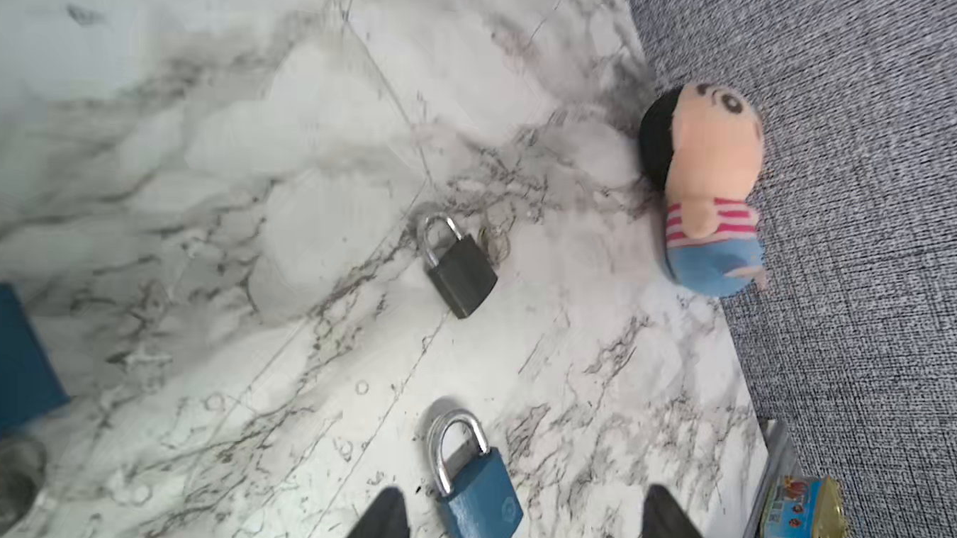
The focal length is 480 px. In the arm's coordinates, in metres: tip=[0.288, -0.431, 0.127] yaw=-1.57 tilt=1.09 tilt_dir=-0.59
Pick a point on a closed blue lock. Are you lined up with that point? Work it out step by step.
Closed blue lock: pixel (478, 506)
Where the gripper would land, going straight down: (518, 517)
Gap right in the image ≈ 0.085 m (measured in the arm's xy plane; from this camera angle, the point appears left of the landing spot)
Gap up in the image ≈ -0.013 m (measured in the arm's xy plane; from this camera angle, the point appears above the landing spot)
Image right, in the arm's axes = (cos(yaw), sin(yaw)) = (cos(-1.57), sin(-1.57)) = (0.001, -1.000)
Image up, in the arm's axes = (-sin(yaw), cos(yaw)) = (1.000, 0.001)
Move = gap right · image right + gap up · image up = 0.085 · (0.001, -1.000) + (-0.013) · (1.000, 0.001) = (-0.013, -0.085) m
Target = tip + move = (0.288, -0.431) + (-0.013, -0.085) = (0.275, -0.516) m
Length of the move = √((-0.013)² + (-0.085)²) = 0.086 m
Lined up (within 0.02 m)? 0.086 ≥ 0.02, so no
